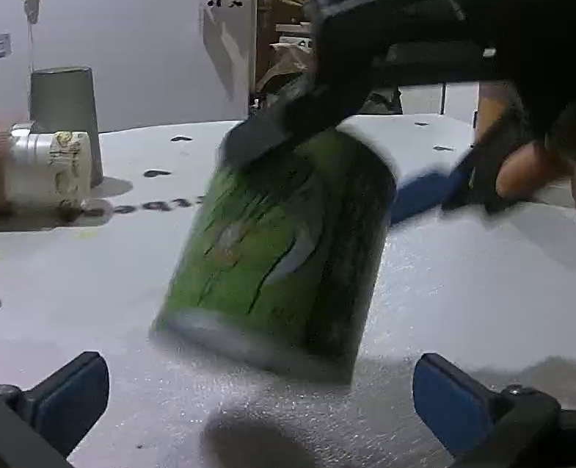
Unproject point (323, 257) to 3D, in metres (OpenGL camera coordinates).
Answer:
(0.010, -0.007, -0.154)

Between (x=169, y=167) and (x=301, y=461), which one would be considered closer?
(x=301, y=461)

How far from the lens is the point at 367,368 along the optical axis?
0.834 ft

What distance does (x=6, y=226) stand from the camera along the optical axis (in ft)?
1.310

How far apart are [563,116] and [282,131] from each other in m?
0.083

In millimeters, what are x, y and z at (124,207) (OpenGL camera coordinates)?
(-138, 22, -450)

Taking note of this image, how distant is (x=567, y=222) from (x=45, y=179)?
45.5 centimetres

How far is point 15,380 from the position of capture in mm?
224

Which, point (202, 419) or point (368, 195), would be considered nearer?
point (368, 195)

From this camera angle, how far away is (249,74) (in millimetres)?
1453

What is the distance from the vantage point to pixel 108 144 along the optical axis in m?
0.669

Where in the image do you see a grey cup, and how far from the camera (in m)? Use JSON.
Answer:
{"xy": [64, 114], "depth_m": 0.472}

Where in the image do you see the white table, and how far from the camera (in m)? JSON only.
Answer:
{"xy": [116, 285], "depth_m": 0.319}

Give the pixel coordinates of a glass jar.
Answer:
(6, 166)

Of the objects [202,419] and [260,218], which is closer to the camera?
[260,218]

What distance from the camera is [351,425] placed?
215 mm

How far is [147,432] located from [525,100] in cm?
18.1

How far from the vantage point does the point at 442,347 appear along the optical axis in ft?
0.891

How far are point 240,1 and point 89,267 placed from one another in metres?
1.170

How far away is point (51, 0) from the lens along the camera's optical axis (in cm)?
114.8

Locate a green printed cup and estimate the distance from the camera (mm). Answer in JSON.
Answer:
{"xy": [285, 256], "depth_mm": 152}
